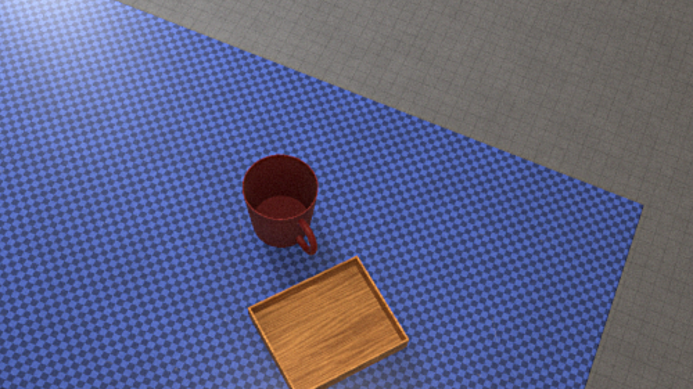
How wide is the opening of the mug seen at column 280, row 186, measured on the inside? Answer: 4 inches
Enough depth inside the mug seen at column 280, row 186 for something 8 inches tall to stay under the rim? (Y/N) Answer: N
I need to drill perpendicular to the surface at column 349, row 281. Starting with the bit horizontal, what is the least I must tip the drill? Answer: 90 deg
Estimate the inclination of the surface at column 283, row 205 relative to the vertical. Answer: 90 deg
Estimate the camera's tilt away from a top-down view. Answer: 30 deg
